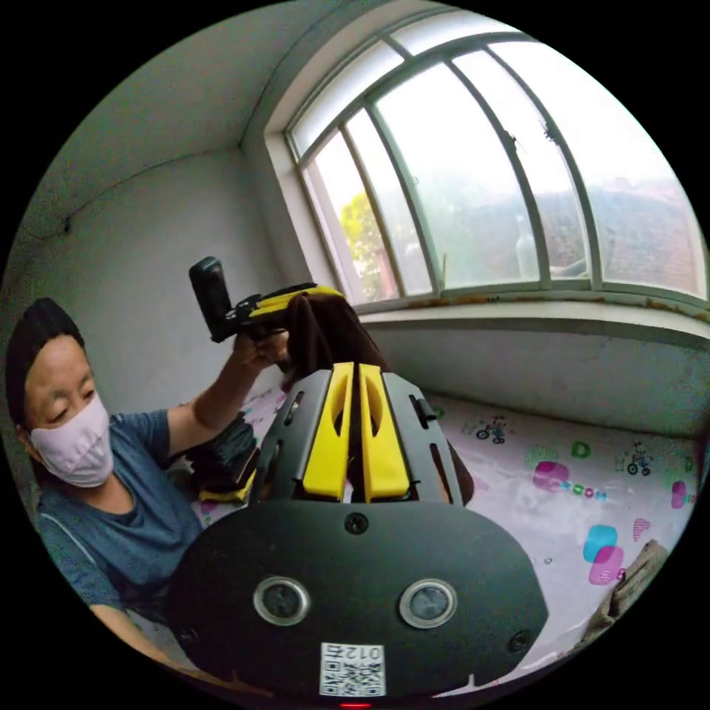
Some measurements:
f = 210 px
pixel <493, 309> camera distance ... 0.72 metres
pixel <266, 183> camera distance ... 1.22 metres
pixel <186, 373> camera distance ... 1.51 metres
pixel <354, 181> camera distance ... 1.01 metres
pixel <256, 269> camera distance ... 1.65 metres
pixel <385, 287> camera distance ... 1.32 metres
